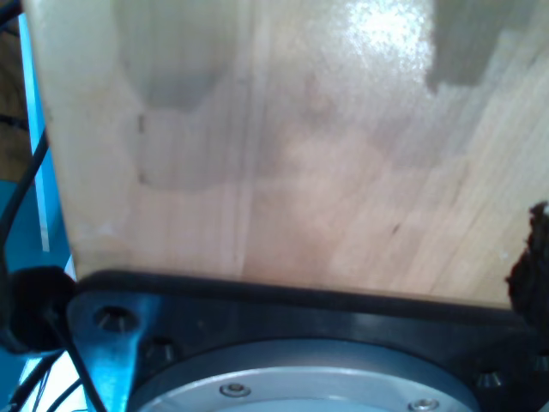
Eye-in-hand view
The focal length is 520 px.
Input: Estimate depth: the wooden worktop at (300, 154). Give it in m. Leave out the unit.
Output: 0.110
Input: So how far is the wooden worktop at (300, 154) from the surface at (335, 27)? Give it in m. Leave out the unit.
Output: 0.028
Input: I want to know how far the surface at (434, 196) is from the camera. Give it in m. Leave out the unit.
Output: 0.117
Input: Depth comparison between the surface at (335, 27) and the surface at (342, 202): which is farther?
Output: surface at (342, 202)
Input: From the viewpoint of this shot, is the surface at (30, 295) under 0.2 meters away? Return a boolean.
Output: True
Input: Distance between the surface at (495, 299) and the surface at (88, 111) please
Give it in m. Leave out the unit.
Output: 0.112
